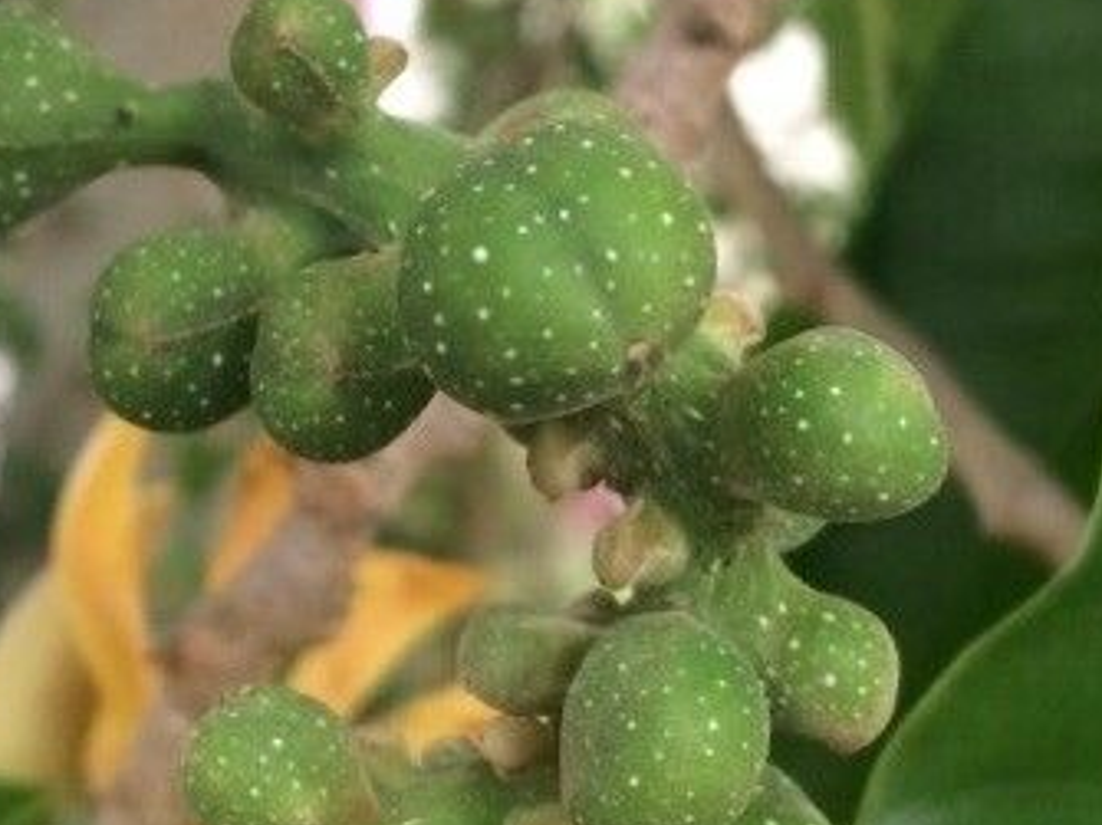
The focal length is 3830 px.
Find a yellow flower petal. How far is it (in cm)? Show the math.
Pixel: (110, 580)
Endpoints: (106, 419), (110, 777)
Apparent span = √((110 − 106)² + (777 − 419)²) = 358 px
Physical span ≈ 2.9 cm
Distance from the camera = focal length × physical span ÷ apparent span = 3830 × 2.9 ÷ 358 = 31.0 cm
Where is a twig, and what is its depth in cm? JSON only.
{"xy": [741, 162], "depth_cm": 34.6}
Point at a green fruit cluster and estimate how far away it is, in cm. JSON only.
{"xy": [350, 369], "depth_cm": 22.0}
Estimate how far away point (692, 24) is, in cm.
26.5
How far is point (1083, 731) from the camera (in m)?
0.286
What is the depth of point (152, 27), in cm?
49.9
